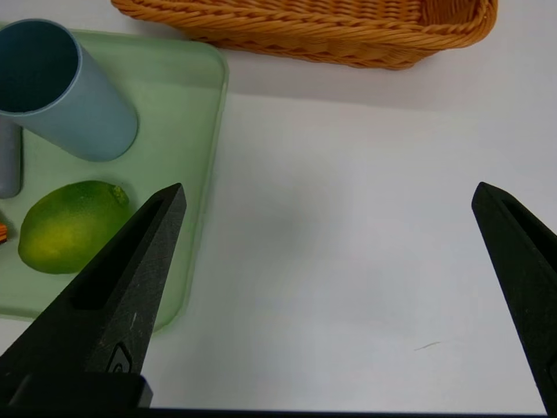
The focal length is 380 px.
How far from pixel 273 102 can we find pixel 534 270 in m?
0.30

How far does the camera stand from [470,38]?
0.853ft

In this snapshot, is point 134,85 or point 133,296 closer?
point 133,296

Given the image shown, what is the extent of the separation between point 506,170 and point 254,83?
24.6 centimetres

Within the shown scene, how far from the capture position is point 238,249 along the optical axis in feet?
1.07

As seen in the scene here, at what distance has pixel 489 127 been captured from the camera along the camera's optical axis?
34.0cm

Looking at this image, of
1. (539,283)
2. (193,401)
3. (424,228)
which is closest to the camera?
(539,283)

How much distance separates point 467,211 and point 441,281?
0.220 feet

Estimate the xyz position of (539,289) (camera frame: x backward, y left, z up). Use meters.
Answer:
(-0.080, -0.058, -0.018)

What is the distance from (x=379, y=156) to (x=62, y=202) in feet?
0.85

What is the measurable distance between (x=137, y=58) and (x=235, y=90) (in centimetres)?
10.3

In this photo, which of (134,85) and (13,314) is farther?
(134,85)

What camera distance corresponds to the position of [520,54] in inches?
14.04

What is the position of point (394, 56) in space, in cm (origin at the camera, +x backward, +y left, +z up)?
(-31.3, -9.8, 12.9)

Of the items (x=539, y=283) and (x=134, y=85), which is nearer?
(x=539, y=283)

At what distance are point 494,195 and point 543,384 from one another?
0.05m

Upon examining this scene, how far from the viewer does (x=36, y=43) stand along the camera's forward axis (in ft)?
0.91

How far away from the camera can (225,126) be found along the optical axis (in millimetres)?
354

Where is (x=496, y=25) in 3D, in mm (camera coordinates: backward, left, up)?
(-366, -219, 184)

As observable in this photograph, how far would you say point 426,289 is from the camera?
0.31m

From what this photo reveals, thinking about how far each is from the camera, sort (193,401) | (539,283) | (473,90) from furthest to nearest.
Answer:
(473,90) > (193,401) > (539,283)

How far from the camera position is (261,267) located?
32.1 cm

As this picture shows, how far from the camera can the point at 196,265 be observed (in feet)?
1.06
